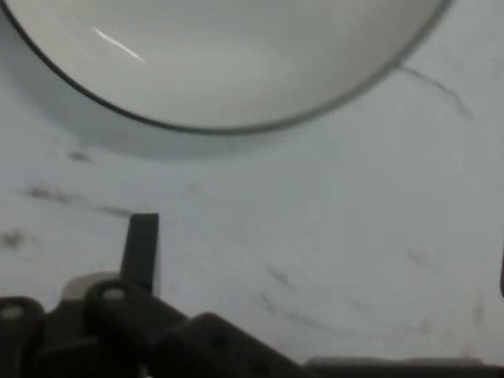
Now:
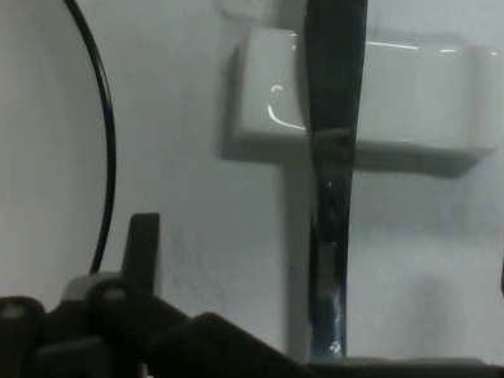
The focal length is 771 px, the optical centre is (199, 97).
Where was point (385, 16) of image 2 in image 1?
out of view
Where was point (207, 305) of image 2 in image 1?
out of view
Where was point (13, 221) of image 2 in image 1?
out of view
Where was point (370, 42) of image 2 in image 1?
out of view
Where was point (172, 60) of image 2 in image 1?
out of view
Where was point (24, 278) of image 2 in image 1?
out of view
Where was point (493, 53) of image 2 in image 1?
out of view
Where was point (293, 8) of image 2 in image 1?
out of view
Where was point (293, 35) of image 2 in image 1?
out of view
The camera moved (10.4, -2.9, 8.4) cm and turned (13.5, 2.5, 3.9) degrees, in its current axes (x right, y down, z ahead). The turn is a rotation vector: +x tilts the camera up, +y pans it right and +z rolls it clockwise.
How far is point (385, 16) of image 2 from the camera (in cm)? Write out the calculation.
Same point in image 1: out of view, so can't triangulate
Estimated depth ~ 23.2 cm
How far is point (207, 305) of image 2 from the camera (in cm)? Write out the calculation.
Same point in image 1: out of view, so can't triangulate
Estimated depth ~ 21.5 cm
